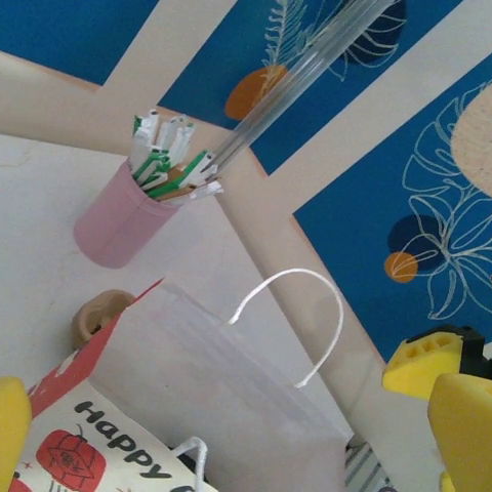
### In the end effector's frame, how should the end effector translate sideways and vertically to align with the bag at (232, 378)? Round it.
1cm right and 18cm down

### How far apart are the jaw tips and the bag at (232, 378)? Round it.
26cm

